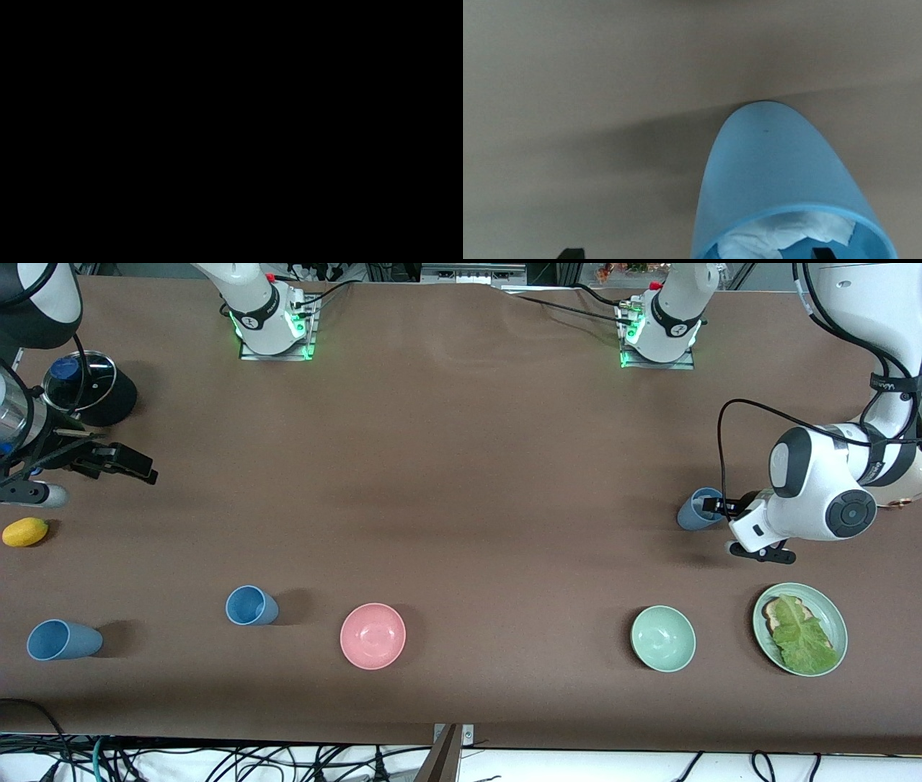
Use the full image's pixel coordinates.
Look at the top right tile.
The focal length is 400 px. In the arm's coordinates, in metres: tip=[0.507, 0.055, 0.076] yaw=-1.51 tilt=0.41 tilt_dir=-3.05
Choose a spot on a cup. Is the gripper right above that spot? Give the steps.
Cup: pixel (777, 186)
Where the gripper would land: (698, 257)
Offset right in the picture ~ 0.030 m
Offset up in the picture ~ 0.042 m
Picture right, in the arm's axes = (cos(yaw), sin(yaw)) = (cos(-1.51), sin(-1.51)) = (0.061, -0.998)
Picture up, in the arm's axes = (-sin(yaw), cos(yaw)) = (0.998, 0.061)
Move = offset right * picture right + offset up * picture up = 0.030 * (0.061, -0.998) + 0.042 * (0.998, 0.061) = (0.044, -0.027) m
New position = tip + move = (0.507, 0.055) + (0.044, -0.027) = (0.551, 0.028) m
Distance to move = sqrt(0.044**2 + (-0.027)**2) = 0.052 m
Lined up (within 0.02 m)? 0.052 >= 0.02, so no
